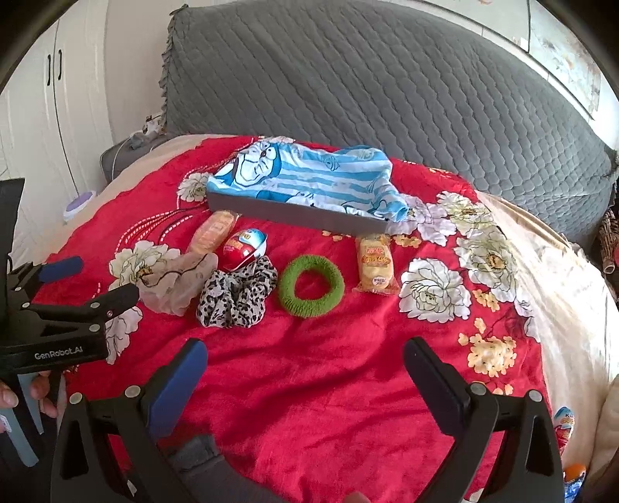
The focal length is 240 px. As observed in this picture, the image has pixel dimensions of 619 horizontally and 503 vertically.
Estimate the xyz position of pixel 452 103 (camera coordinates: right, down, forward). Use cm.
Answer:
(44.1, -50.8, 48.6)

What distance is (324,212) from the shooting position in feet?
1.097

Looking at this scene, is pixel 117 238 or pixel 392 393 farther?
pixel 117 238

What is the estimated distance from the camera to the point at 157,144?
70.0 centimetres

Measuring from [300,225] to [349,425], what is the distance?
10.98 inches

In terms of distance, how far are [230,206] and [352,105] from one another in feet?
1.687

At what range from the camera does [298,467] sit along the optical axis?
0.482ft

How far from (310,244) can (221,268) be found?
0.125 meters

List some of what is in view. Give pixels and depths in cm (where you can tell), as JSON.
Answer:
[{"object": "red flowered bedspread", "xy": [310, 387], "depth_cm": 19.1}, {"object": "red toy egg", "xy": [244, 248], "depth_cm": 27.6}, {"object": "leopard-print scrunchie", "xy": [236, 296], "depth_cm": 24.0}, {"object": "grey quilted headboard cover", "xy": [387, 85], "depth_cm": 51.3}, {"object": "green ring scrunchie", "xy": [312, 286]}, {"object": "blue striped cloth", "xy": [310, 174], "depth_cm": 47.4}]

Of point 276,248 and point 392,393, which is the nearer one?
point 392,393

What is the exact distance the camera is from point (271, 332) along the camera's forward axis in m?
0.238

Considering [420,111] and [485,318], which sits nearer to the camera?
[485,318]

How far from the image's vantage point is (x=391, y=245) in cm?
32.4

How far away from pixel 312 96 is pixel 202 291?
0.669 meters

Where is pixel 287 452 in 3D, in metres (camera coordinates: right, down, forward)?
(-0.016, 0.150, 0.154)

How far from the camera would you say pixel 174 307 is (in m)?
0.219

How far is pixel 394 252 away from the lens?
315 mm

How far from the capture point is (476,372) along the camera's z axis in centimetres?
19.1
